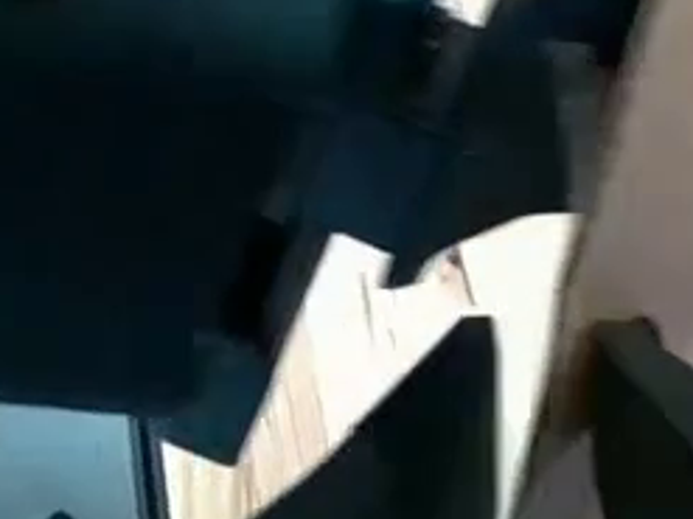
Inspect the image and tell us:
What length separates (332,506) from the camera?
64mm

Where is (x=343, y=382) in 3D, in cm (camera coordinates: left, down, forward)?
(0.0, 6.1, 46.4)

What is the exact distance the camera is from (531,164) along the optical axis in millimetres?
121

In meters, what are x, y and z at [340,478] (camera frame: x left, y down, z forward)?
(0.000, 0.016, 0.068)

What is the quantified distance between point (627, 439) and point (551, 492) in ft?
0.065

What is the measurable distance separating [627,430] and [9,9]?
65 mm

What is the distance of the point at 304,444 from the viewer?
46.7 cm

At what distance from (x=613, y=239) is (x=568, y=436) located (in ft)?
0.076

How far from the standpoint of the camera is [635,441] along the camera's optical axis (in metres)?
0.080

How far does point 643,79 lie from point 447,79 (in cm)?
2.6

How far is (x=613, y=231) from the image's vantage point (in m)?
0.104

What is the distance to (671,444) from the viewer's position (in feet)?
0.237

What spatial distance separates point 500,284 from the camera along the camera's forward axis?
0.435m

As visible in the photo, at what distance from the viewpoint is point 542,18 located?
0.358 ft

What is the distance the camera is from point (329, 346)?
0.474 meters

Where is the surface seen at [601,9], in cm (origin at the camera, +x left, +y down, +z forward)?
(-3.2, -3.1, 10.9)
